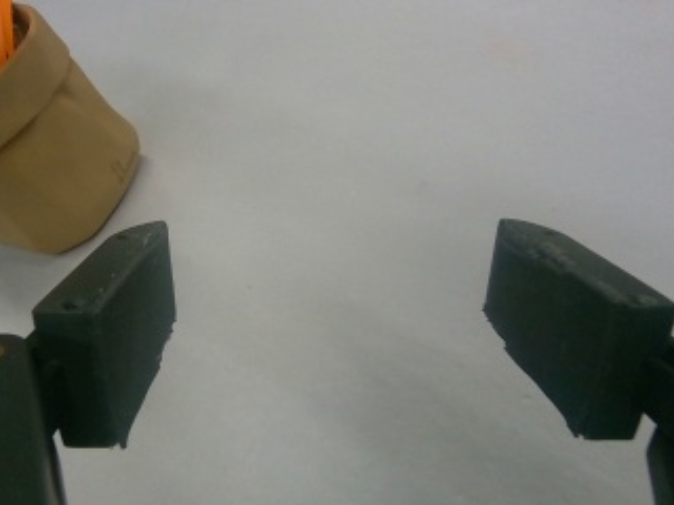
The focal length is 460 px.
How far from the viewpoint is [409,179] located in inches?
7.73

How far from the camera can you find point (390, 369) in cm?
15.2

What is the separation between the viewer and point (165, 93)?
0.827 ft

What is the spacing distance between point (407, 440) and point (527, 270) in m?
0.074

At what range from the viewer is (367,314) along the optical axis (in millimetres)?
164

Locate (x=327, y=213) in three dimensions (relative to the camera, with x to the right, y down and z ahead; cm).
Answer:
(-0.4, -1.6, 19.1)

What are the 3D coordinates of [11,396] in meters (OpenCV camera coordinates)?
(-0.041, 0.018, 0.055)

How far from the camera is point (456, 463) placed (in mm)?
134

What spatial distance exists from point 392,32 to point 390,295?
0.539ft

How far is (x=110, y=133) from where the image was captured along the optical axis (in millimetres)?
192

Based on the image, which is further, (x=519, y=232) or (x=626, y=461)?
(x=626, y=461)

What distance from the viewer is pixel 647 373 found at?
0.074 m

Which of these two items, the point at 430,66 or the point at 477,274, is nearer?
the point at 477,274

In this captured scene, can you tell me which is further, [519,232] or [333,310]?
[333,310]

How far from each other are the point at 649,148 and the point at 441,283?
0.104 metres

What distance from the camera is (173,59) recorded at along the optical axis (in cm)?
27.0

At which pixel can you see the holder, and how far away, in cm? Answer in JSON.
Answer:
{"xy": [22, 158], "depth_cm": 15.6}

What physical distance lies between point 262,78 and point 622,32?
0.179 meters
